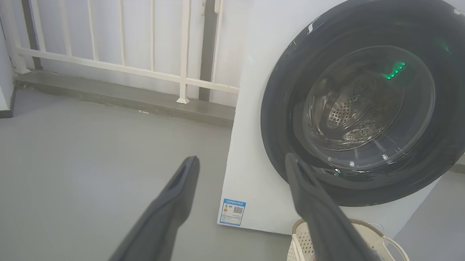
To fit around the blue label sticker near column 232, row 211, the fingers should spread 6.4 centimeters.
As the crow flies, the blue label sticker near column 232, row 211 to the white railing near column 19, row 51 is 156.8 centimeters.
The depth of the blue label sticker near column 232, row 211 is 60.2 centimeters.
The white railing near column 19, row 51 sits 114.0 centimeters from the camera.
